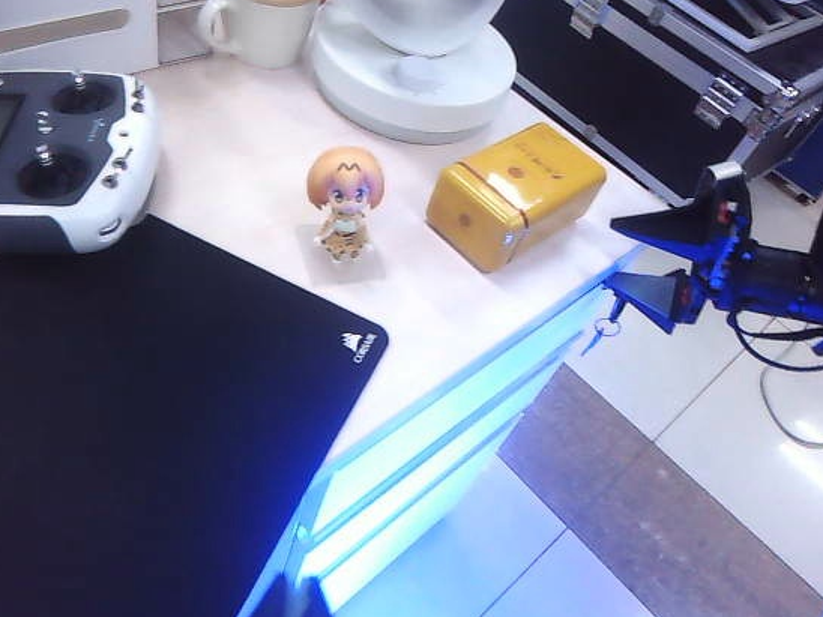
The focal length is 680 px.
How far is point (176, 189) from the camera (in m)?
0.558
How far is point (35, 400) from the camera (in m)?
0.418
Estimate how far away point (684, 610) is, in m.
1.203
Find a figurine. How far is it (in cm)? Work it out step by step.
Pixel: (344, 180)
Edge pixels: (345, 147), (345, 258)
Size in pixels = 258 - 147 = 111 px
Actual size ~ 8.3 cm
Depth = focal length * actual size / size in pixels = 680 * 8.3 / 111 = 50.8 cm
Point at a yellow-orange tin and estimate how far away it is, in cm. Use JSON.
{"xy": [508, 195], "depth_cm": 54.1}
